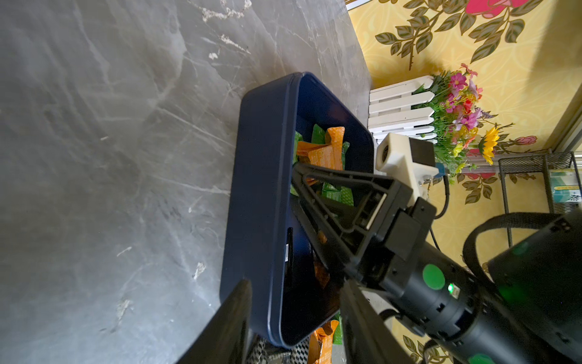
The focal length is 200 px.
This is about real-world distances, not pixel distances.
Can you estimate how far the spot at pixel 140,241 is from the spot at pixel 238,77?
13.5 centimeters
please estimate depth for the spot at pixel 238,77
17.4 centimeters
Need the farther of the spot at pixel 335,124 and the spot at pixel 140,241 from the camera.
the spot at pixel 335,124
the spot at pixel 164,300 vs the spot at pixel 72,350, which is further away
the spot at pixel 164,300
Could you work out the distance between the spot at pixel 525,325 and the spot at pixel 288,80?
22.1 centimeters
i need the depth for the spot at pixel 288,80
14.7 centimeters
Camera-to-spot at pixel 525,325 range?
13.3 centimeters
